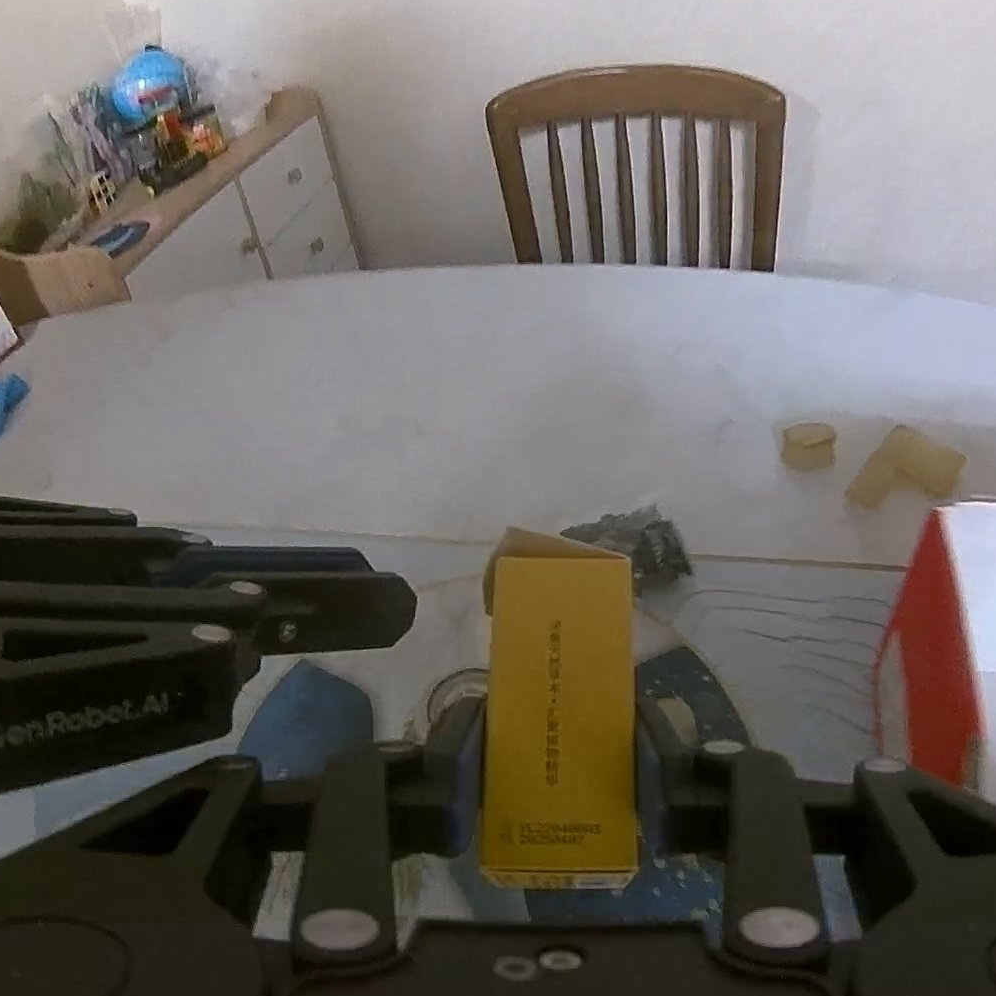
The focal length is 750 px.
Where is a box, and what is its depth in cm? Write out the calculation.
Pixel: (558, 736)
Opposite edges: (487, 709), (633, 709)
Apparent span = 633 − 487 = 146 px
Real span ≈ 2.6 cm
Distance = focal length × real span / apparent span = 750 × 2.6 / 146 = 13.4 cm
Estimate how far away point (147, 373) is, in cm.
58.0
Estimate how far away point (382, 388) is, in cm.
50.6
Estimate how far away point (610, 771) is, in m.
0.12
